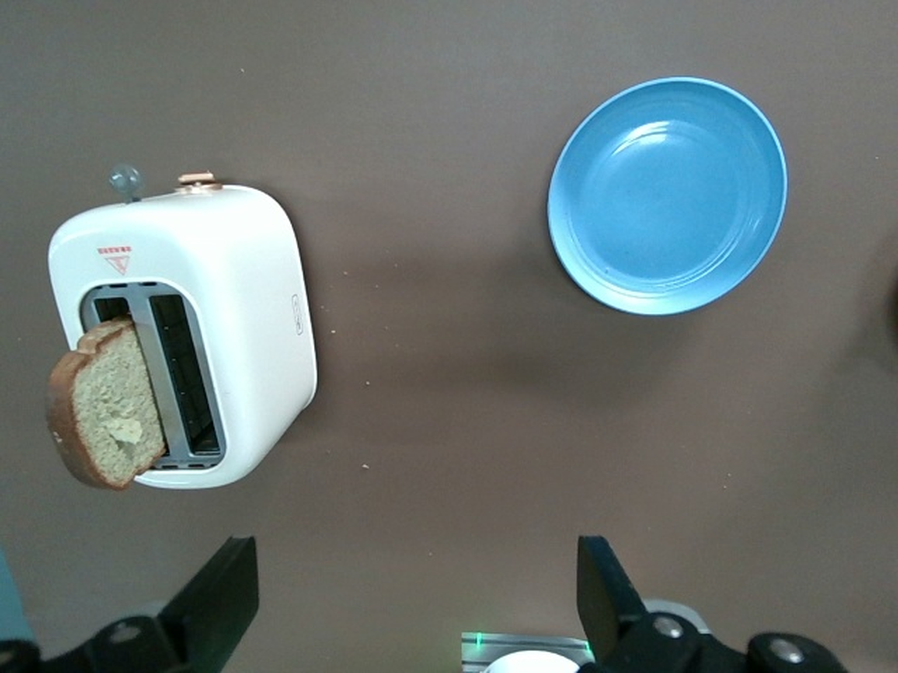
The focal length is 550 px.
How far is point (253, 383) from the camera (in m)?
0.411
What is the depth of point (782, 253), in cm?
49.3
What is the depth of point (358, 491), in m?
0.614
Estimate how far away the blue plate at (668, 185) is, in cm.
48.4
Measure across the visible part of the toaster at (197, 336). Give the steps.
Actual span ≈ 21.5 cm
Edge pixels: (149, 198), (246, 473)
Apparent span = √((246 - 149)² + (473 - 198)²) = 292 px
